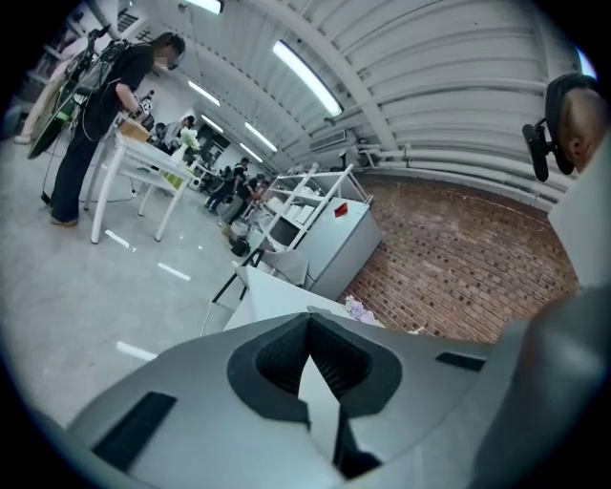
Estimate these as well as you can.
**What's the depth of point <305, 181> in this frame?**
247.5 centimetres.

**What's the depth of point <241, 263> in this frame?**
221.9 centimetres.

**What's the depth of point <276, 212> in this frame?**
268.5 centimetres.

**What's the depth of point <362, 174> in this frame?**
260.8 centimetres.

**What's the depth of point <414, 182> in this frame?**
170.8 centimetres.

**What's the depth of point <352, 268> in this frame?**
153.1 centimetres.

